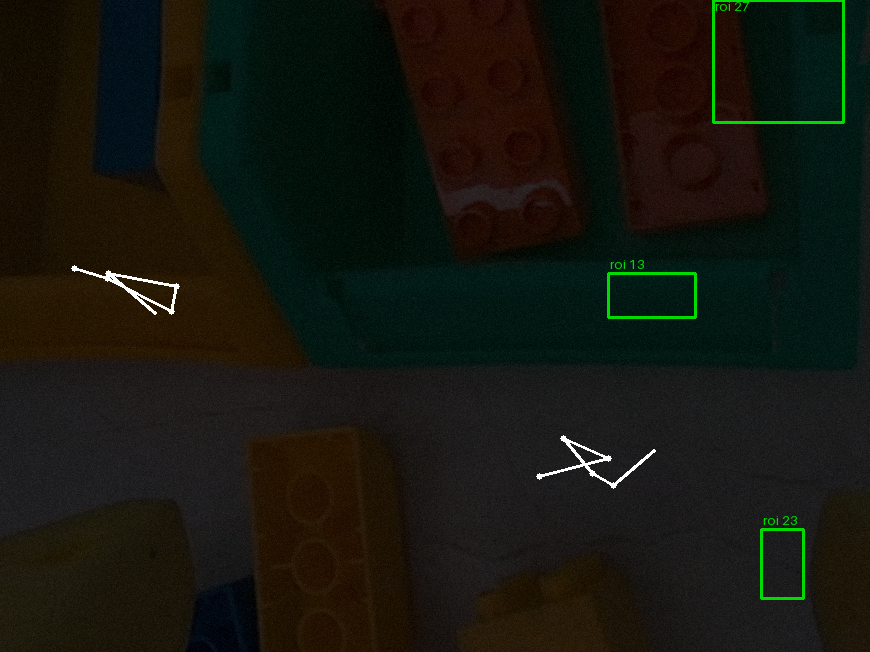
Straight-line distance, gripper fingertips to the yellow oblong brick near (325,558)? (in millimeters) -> 154 millimetres
